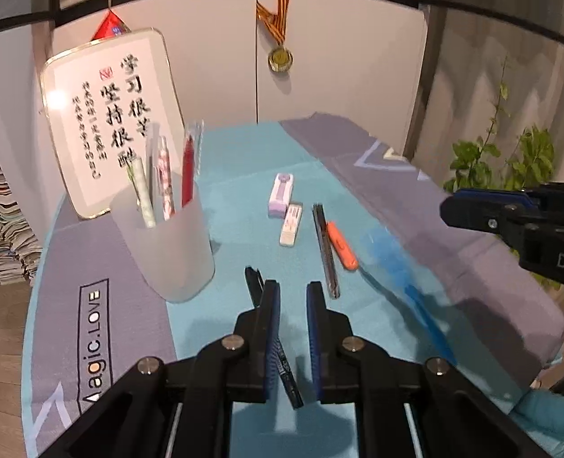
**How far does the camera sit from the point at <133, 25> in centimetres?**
42.8 centimetres

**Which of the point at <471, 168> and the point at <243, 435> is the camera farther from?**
the point at <471, 168>

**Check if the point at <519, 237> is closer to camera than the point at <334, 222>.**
yes

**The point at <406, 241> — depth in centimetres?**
29.6 centimetres

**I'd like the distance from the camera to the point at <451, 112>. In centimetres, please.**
75.2 centimetres

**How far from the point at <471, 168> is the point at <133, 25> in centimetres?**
84.1 centimetres

